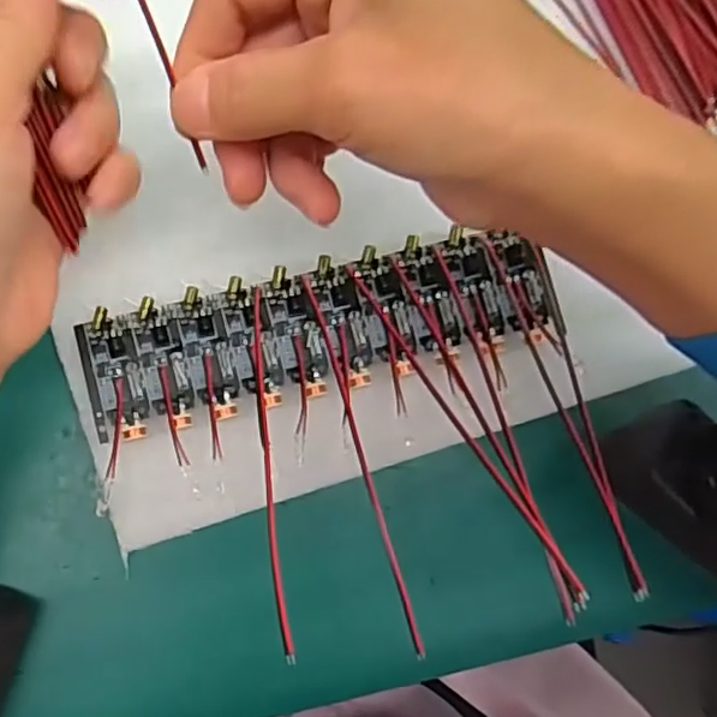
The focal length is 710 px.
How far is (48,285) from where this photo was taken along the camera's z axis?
18.7 centimetres

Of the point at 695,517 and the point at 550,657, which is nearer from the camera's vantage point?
the point at 695,517

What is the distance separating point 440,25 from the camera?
15.9 centimetres

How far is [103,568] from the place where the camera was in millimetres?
230

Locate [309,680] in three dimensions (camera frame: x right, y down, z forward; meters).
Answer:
(-0.021, 0.121, 0.254)

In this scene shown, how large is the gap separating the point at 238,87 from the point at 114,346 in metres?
0.096

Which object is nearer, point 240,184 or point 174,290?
point 240,184

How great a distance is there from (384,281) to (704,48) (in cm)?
13.8

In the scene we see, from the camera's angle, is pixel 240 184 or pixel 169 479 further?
pixel 169 479

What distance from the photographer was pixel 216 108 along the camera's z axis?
0.179m

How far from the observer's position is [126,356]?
23.1 centimetres

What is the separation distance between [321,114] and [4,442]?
6.57 inches

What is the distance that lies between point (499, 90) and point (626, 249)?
0.155ft

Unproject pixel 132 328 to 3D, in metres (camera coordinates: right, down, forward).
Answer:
(-0.080, -0.010, 0.234)

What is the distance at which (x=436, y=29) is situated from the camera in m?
0.159

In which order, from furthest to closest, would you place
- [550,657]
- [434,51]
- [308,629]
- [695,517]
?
[550,657]
[308,629]
[695,517]
[434,51]

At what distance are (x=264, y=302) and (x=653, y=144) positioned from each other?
123mm

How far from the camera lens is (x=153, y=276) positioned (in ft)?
0.796

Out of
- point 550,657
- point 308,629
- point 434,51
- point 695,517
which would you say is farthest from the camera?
point 550,657

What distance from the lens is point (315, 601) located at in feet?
0.836

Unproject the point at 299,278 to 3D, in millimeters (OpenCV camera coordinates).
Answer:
(-25, -26, 251)

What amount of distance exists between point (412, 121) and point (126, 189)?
83 mm

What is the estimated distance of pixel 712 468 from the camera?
0.224 m
